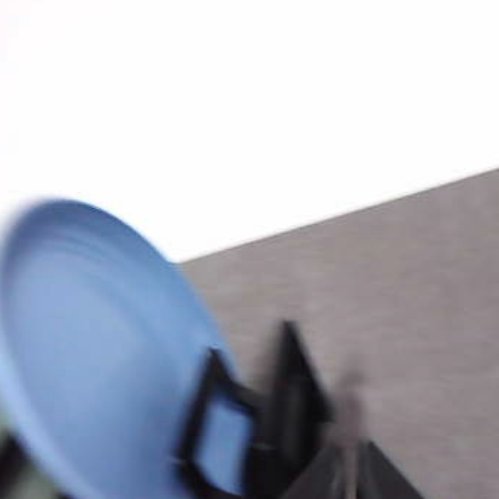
| L/R of the blue plate at (101, 381) w.r.t. gripper | left |
| the blue plate at (101, 381) offset from the fingertips along pointing direction | 0.218 metres |
